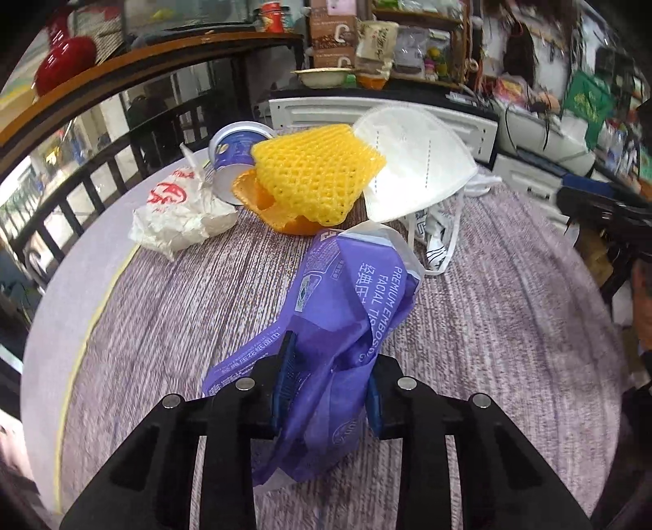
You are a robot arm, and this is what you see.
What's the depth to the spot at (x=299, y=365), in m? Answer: 0.103 metres
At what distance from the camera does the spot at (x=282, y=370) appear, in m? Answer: 0.086 metres
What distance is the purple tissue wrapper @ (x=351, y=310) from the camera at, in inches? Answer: 4.0 inches
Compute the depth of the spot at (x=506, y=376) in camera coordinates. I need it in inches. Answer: 5.1 inches
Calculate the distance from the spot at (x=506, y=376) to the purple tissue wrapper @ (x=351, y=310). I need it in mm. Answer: 131 millimetres
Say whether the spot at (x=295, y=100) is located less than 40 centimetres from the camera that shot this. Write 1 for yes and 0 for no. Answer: 0
